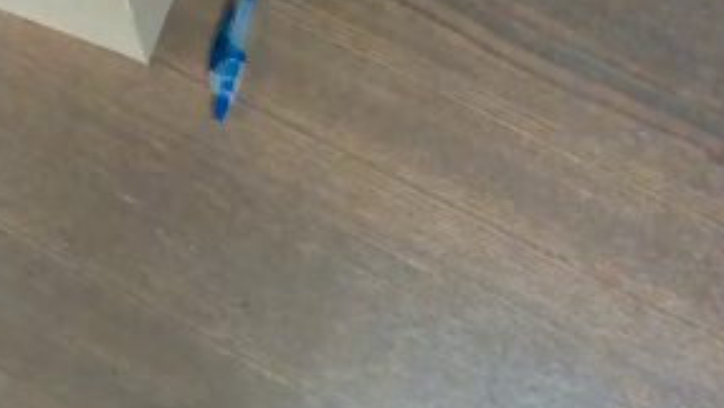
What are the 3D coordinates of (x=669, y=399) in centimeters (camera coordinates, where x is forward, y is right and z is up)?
(40.3, 13.4, -8.8)

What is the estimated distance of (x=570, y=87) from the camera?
40.9cm

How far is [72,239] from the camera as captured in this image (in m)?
0.362

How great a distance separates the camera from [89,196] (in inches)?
14.38

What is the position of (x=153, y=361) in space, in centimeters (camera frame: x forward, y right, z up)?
(36.4, -9.5, -7.2)

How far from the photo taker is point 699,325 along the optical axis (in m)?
0.408

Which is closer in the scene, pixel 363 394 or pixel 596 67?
pixel 363 394

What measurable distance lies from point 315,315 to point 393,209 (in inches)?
2.39

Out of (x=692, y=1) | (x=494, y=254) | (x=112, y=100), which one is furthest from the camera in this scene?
(x=692, y=1)

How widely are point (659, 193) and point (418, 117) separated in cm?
11.4

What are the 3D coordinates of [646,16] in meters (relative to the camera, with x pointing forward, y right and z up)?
(0.418, 0.128, 0.087)

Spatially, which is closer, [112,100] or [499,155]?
[112,100]

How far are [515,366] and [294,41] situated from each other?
0.179m

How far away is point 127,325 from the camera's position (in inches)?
14.29

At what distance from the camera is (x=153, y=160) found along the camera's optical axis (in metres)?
0.372

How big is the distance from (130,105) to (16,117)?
0.054m

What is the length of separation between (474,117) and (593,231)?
74 mm

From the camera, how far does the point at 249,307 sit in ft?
1.225

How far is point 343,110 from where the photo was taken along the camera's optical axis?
38.9 cm

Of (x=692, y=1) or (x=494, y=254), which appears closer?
(x=494, y=254)

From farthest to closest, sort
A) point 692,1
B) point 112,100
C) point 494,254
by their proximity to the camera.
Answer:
point 692,1
point 494,254
point 112,100

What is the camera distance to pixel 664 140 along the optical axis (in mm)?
414

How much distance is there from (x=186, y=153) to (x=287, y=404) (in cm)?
12.4
